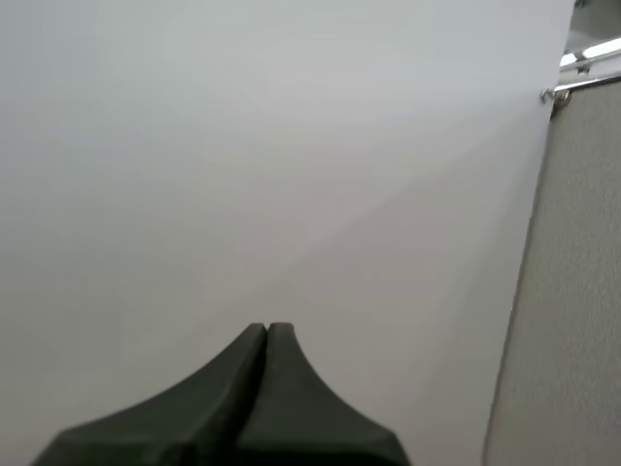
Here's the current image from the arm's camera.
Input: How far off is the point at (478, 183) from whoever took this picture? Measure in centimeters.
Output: The point at (478, 183) sits about 46.9 centimeters away.
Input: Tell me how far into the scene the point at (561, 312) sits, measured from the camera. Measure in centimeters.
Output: 45.3 centimeters.
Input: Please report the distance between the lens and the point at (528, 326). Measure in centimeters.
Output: I'd estimate 49.8 centimeters.
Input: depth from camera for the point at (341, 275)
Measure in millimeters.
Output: About 451 millimeters from the camera.
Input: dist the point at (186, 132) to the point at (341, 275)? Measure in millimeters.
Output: ~233 millimeters
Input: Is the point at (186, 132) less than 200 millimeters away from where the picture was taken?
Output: nope
